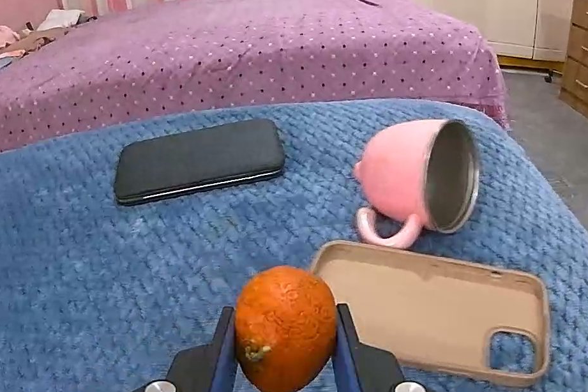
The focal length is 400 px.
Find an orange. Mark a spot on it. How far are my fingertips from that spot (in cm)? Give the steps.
Where the fingertips would meet: at (282, 325), depth: about 13.1 cm
Orange: at (285, 329), depth: about 9.7 cm
Forward = object depth - fingertip depth = 9.7 - 13.1 = -3.4 cm
Right of the fingertips: about 0.1 cm
Down from the fingertips: about -0.8 cm
Total distance = sqrt(forward^2 + right^2 + down^2) = sqrt((-3.4)^2 + 0.1^2 + (-0.8)^2) = 3.5 cm
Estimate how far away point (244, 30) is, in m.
0.94
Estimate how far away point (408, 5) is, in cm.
121.7
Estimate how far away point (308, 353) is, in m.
0.10
